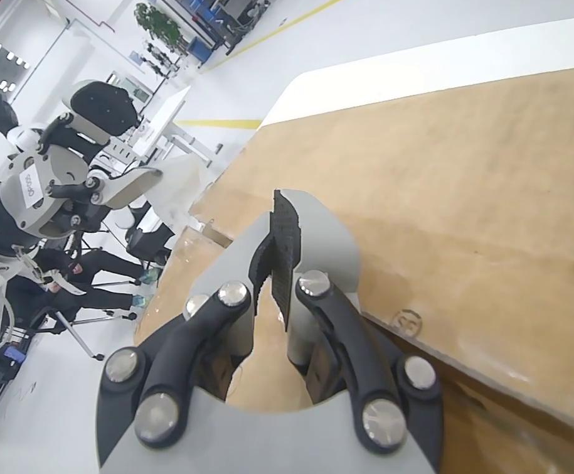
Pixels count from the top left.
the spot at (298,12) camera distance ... 3.06 metres
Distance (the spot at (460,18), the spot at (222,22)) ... 4.54 metres
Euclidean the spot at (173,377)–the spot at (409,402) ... 0.05 metres
